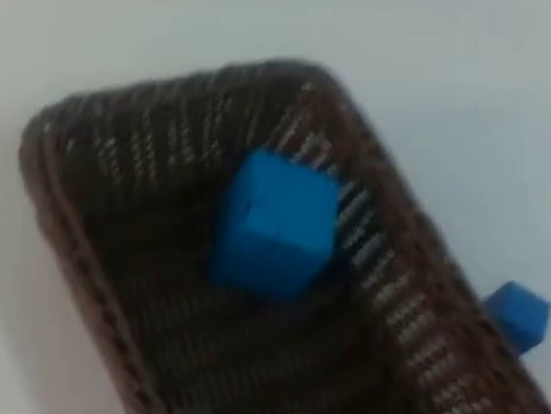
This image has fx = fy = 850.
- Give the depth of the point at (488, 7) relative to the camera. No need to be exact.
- Approximately 68 cm.
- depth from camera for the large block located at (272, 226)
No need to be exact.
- I'd estimate 41 cm.
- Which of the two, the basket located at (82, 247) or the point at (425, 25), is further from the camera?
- The point at (425, 25), I'd say.
